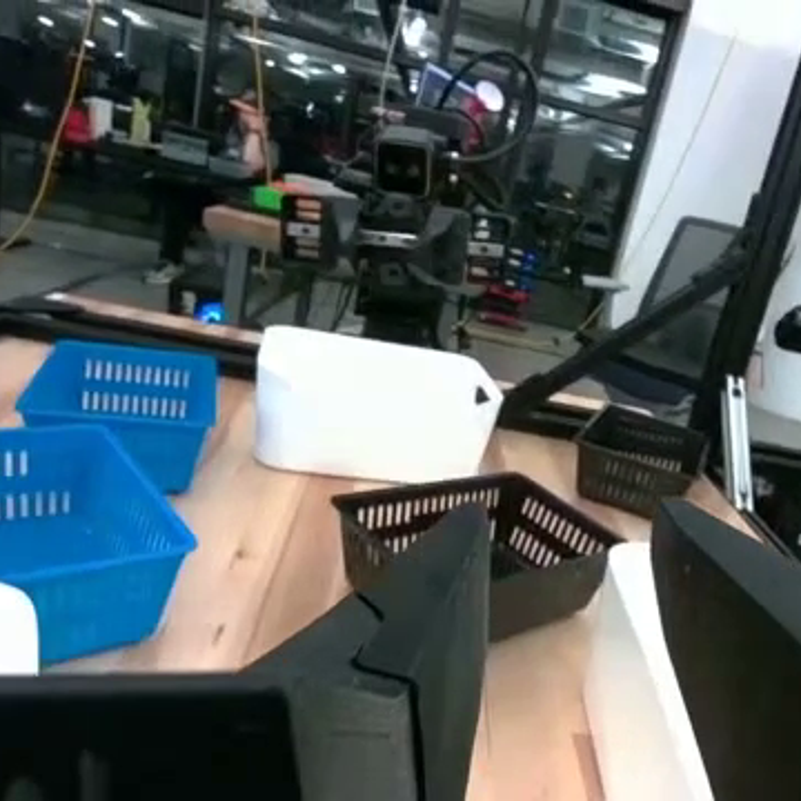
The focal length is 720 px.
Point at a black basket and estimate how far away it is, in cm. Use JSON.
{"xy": [641, 477], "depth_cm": 63.6}
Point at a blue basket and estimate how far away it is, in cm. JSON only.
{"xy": [23, 508], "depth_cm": 41.0}
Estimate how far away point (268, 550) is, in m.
0.450
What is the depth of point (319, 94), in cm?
393.8
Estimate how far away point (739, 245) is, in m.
0.773
